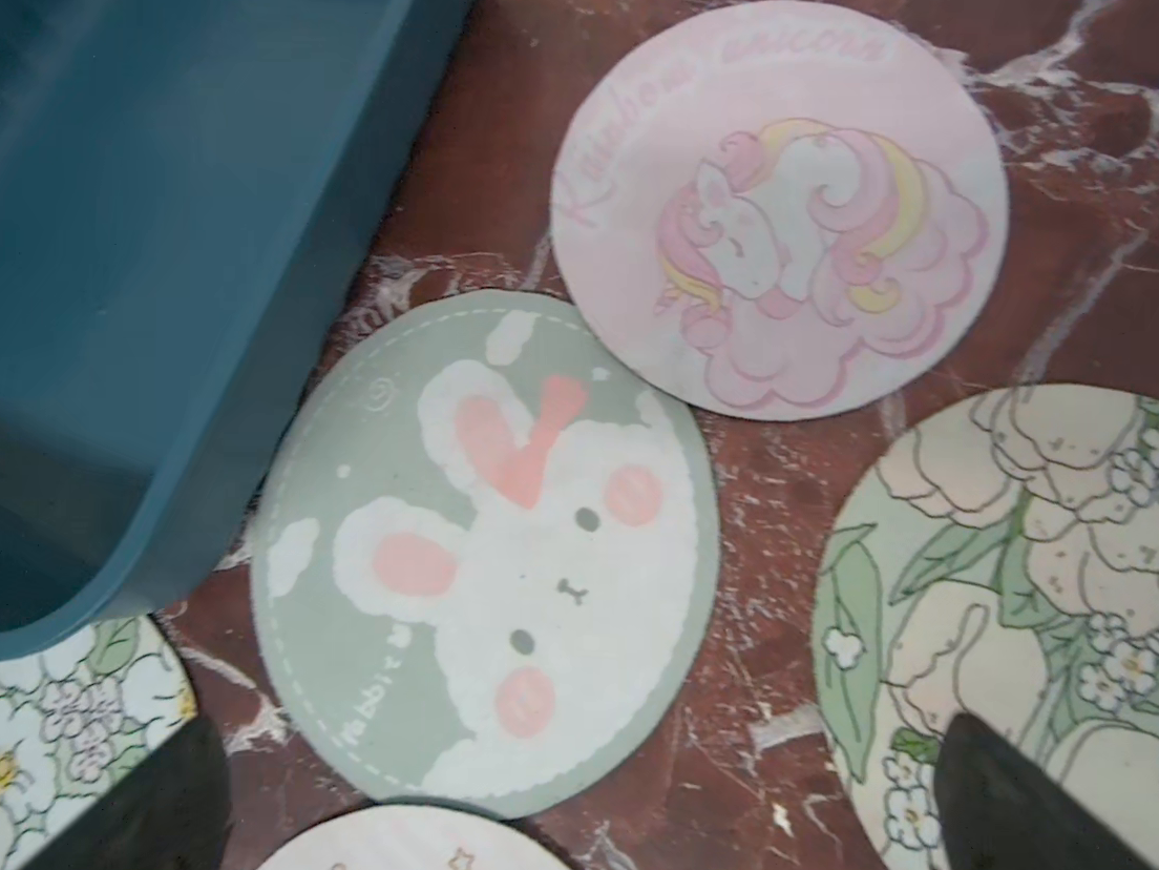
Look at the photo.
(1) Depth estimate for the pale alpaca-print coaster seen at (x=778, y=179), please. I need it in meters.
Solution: ~0.295 m.
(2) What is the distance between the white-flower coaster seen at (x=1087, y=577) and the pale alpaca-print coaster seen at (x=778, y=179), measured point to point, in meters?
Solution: ~0.171 m.
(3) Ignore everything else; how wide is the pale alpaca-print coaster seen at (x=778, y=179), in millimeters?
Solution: ~180 mm.
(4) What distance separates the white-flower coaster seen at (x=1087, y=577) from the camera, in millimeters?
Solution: ~234 mm.
